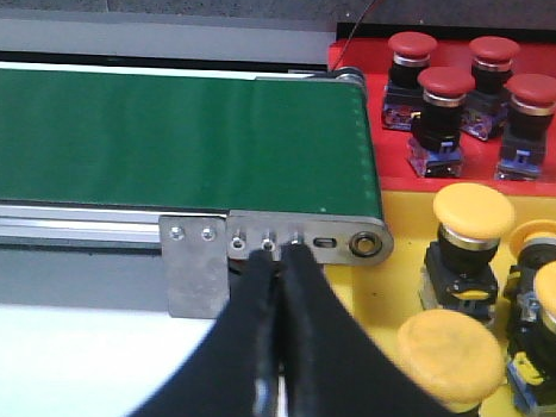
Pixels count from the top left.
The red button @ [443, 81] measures 3.5cm across.
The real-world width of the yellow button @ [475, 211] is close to 3.6cm.
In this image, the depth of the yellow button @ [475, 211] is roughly 27.5cm.
